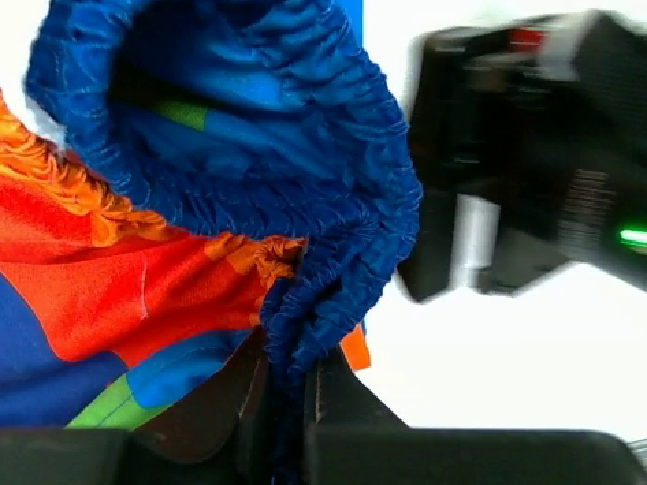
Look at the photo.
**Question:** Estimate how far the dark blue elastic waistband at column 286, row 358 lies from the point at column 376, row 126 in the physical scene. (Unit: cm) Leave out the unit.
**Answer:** 6.0

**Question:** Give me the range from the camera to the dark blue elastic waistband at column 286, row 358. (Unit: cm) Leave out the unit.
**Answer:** 12.3

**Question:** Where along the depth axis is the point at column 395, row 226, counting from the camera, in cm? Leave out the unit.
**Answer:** 13.1

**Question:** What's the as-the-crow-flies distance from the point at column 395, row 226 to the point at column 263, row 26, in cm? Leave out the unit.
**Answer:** 5.4

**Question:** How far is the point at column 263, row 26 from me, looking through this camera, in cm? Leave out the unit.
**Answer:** 12.0

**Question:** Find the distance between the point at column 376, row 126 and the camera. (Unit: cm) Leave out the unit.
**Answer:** 13.2

